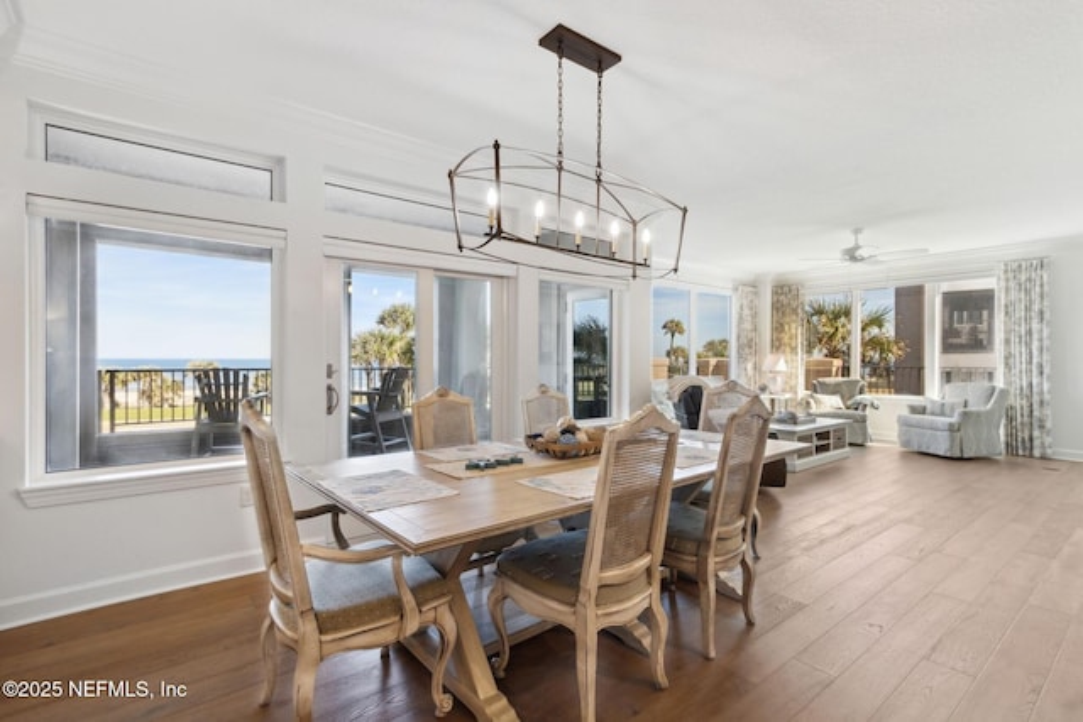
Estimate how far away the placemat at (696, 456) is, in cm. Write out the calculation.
Opposite edges: (676, 456), (715, 460)
Actual span ≈ 19.1 cm
Apparent span = √((715 − 676)² + (460 − 456)²) = 39 px
Focal length ≈ 530 px
Distance = focal length × actual span ÷ apparent span = 530 × 19.1 ÷ 39 = 259.6 cm
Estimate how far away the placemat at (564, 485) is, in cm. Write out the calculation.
Opposite edges: (521, 481), (598, 469)
Actual span ≈ 30.2 cm
Apparent span = √((598 − 521)² + (481 − 469)²) = 78 px
Distance = focal length × actual span ÷ apparent span = 530 × 30.2 ÷ 78 = 205.2 cm
